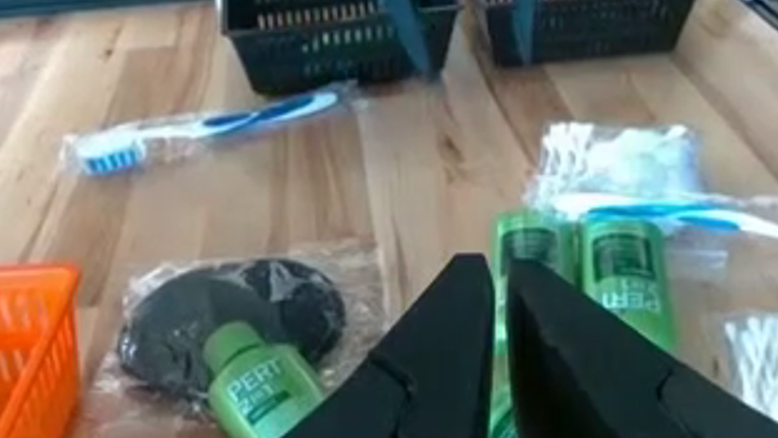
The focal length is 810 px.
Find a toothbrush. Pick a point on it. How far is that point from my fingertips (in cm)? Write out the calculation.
Where the fingertips would meet: pixel (498, 308), depth ≈ 11.0 cm
Toothbrush: pixel (113, 151), depth ≈ 47.2 cm
Forward = object depth - fingertip depth = 47.2 - 11.0 = 36.2 cm
Right of the fingertips ≈ -19.0 cm
Down from the fingertips ≈ -2.8 cm
Straight-line distance = √(forward² + right² + down²) = √(36.2² + (-19.0)² + (-2.8)²) = 41.0 cm
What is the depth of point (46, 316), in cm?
31.8
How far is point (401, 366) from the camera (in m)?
0.07
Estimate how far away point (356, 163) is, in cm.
47.2
